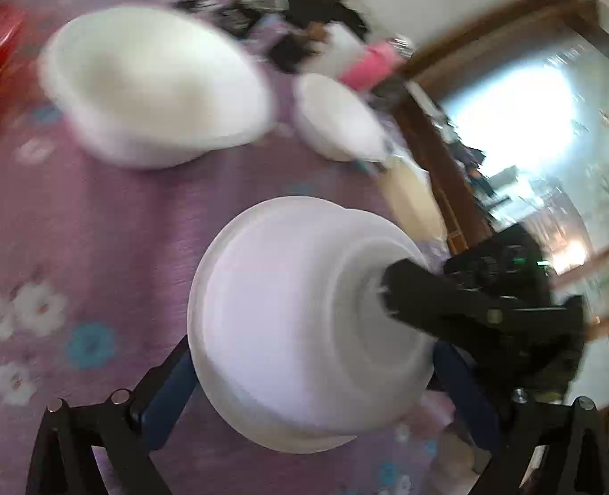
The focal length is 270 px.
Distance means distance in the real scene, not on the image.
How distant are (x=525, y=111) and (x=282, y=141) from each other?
1.93 meters

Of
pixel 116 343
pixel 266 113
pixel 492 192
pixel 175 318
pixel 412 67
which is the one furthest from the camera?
pixel 412 67

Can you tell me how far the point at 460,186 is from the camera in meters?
0.99

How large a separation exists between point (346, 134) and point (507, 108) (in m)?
1.72

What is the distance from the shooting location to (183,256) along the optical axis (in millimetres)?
135

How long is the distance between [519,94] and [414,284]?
197.4cm

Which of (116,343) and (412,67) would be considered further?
(412,67)

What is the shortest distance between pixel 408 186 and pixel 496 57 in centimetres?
153.1

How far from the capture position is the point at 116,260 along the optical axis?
0.11 meters

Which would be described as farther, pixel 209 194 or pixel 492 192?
pixel 492 192

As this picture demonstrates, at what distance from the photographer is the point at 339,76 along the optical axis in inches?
15.77

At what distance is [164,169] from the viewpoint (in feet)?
0.48

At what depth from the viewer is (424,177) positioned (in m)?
0.57

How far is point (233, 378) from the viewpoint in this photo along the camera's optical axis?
8.7cm

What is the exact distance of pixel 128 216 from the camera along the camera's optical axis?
12.0cm

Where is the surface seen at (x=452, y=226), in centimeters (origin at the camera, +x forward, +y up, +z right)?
(99.3, 9.1, 59.7)

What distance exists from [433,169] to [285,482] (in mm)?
1235

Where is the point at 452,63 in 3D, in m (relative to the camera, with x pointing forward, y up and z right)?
(1.177, 1.110, 0.853)

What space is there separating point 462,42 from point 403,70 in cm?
46.0

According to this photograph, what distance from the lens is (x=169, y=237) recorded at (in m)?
0.13

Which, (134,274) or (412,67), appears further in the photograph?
(412,67)

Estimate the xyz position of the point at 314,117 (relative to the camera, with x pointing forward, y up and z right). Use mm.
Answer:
(250, 129, 8)

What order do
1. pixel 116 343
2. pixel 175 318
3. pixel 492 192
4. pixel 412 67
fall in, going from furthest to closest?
1. pixel 412 67
2. pixel 492 192
3. pixel 175 318
4. pixel 116 343
